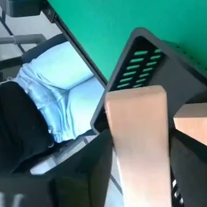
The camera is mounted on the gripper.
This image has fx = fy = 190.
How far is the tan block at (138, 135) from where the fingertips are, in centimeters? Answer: roughly 1.6 cm
